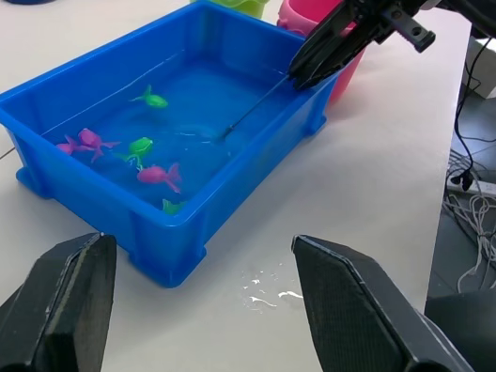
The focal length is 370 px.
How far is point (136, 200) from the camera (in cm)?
22.5
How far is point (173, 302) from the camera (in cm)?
27.0
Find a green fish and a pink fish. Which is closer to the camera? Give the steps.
Green fish: pixel (154, 100), depth ~ 37.8 cm
Pink fish: pixel (152, 174), depth ~ 31.6 cm
Compare the depths: 31.6 < 37.8
Closer to the camera: pink fish
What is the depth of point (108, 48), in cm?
32.0
